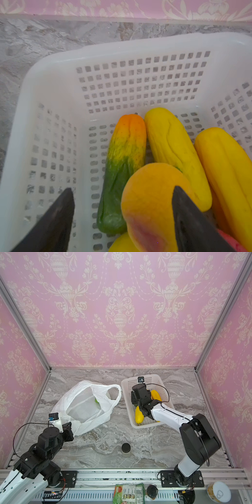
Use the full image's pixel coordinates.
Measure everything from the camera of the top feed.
if the hand moves 32 centimetres straight ahead, does it still fall short of the basket seen at (139,44)
[A] No [B] Yes
[A]
What's the vertical misalignment between the gripper heading and the basket seen at (139,44), seen in the wrist cam?
[A] down by 6 centimetres [B] up by 6 centimetres
[B]
how far left or right do the fingers have to go to be in line with the basket seen at (139,44)
[A] right by 2 centimetres [B] left by 2 centimetres
[A]
